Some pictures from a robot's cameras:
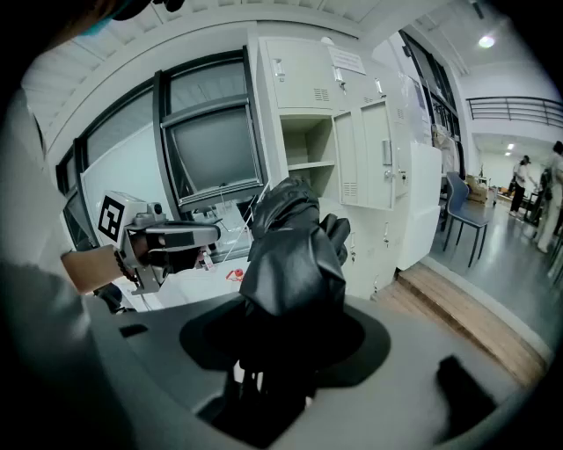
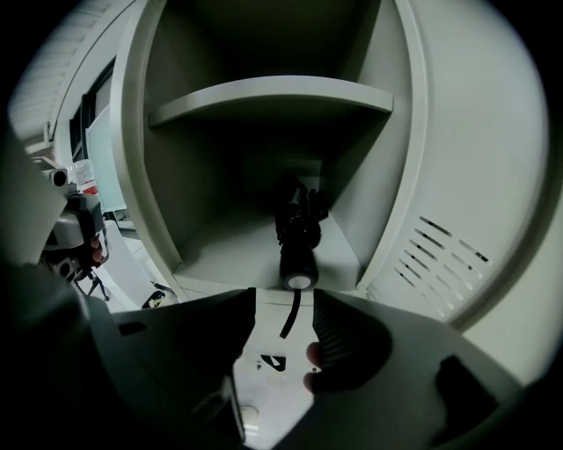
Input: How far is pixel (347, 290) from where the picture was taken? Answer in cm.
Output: roughly 13.6 cm
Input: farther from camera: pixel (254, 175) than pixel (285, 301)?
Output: yes
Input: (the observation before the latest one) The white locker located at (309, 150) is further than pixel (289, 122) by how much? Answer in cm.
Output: roughly 30.7 cm
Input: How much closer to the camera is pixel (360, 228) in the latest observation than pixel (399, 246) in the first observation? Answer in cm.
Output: 66.6 cm
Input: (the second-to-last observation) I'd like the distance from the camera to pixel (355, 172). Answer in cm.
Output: roughly 51.2 cm
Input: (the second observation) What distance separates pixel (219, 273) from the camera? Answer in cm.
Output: roughly 15.5 cm
